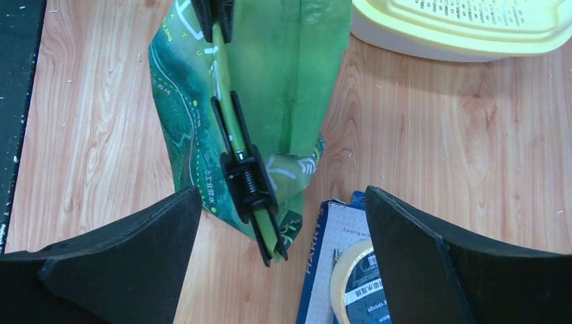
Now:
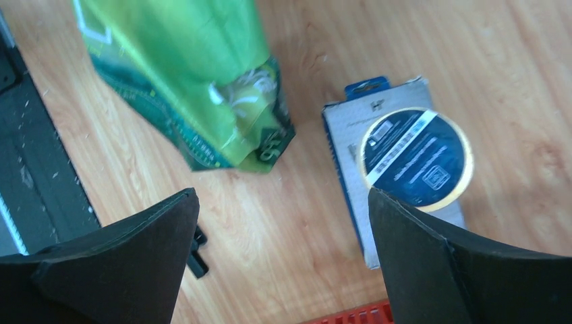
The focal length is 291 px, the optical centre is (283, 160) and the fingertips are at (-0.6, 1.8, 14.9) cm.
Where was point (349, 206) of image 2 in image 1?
[302, 306]
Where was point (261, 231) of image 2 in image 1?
[199, 284]
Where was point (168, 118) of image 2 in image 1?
[191, 133]
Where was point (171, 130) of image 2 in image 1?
[182, 145]
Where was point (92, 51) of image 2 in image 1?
[165, 33]
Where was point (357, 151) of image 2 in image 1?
[342, 261]
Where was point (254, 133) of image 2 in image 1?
[279, 209]
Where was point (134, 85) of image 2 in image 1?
[181, 84]
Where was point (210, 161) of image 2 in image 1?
[207, 202]
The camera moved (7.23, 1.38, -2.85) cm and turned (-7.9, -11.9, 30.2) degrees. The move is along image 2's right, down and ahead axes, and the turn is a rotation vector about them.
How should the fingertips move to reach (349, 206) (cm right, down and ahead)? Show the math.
Match in image 1: (302, 306)
Lens distortion: small
Corrected for the turn = (302, 306) rotated by (7.9, 11.9, -30.2) degrees = (421, 223)
Shift in x = 421 - 349 = 72 px
Pixels from centre = 421 - 283 = 138 px
Depth = (focal length * move right - pixels from centre * move ahead) / shift = (291 * 7.23 - 138 * (-2.85)) / 72 = (2103.93 - (-393.3)) / 72 = 2497.23 / 72 = 34.7 cm
Right of the camera = (x - centre x) * depth / focal length = (349 - 283) * 34.7 / 291 = 7.9 cm
Down from the camera = (y - centre y) * depth / focal length = (206 - 160) * 34.7 / 291 = 5.5 cm
Offset = (right, down, depth) - fingertips = (7.9, 5.5, 34.7) - (-0.6, 1.8, 14.9) = (8.5, 3.7, 19.8) cm
Is that point where the fingertips would close? no
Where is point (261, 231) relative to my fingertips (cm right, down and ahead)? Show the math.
Match in image 1: (199, 284)
Lens distortion: small
Corrected for the turn = (199, 284) rotated by (7.9, 11.9, -30.2) degrees = (320, 247)
Shift in x = 320 - 261 = 59 px
Pixels from centre = 320 - 283 = 37 px
Depth = (focal length * move right - pixels from centre * move ahead) / shift = (291 * 7.23 - 37 * (-2.85)) / 59 = (2103.93 - (-105.45)) / 59 = 2209.38 / 59 = 37.4 cm
Right of the camera = (x - centre x) * depth / focal length = (261 - 283) * 37.4 / 291 = -2.8 cm
Down from the camera = (y - centre y) * depth / focal length = (231 - 160) * 37.4 / 291 = 9.1 cm
Offset = (right, down, depth) - fingertips = (-2.8, 9.1, 37.4) - (-0.6, 1.8, 14.9) = (-2.2, 7.3, 22.5) cm
Is that point where the fingertips would close? no
